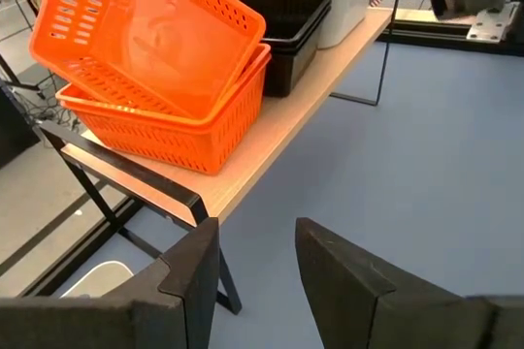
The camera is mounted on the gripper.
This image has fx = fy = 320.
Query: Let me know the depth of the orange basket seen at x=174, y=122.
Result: Roughly 0.212 m.
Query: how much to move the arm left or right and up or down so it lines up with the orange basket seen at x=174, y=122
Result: Left by 0.047 m, up by 0.018 m.
